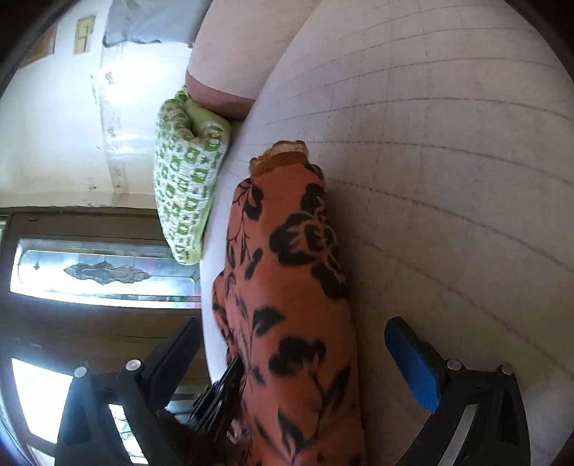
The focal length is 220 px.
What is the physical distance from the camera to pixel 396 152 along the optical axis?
0.113 metres

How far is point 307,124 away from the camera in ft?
0.670

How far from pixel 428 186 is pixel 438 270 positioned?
44 millimetres

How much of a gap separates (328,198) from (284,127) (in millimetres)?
150

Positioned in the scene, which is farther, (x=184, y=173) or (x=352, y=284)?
(x=184, y=173)

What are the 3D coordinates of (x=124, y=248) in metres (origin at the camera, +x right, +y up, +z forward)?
(-0.941, 0.022, 0.996)

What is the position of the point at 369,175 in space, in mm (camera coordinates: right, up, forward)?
(52, 51, 133)

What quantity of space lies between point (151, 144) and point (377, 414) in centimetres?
118.6

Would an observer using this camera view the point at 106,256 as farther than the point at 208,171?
Yes

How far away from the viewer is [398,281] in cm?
11.3

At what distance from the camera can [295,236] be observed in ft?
0.407

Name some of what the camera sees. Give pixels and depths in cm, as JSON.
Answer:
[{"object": "garment", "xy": [294, 287], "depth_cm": 11.4}, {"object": "green-and-white patterned pillow", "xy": [187, 194], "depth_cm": 52.8}]

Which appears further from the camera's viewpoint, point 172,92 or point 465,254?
point 172,92

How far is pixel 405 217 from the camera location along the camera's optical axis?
0.357 feet

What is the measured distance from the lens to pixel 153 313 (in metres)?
0.979

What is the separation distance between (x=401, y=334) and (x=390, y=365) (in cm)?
3.7

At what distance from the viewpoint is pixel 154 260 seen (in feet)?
3.535

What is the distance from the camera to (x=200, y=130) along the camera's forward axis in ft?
1.474
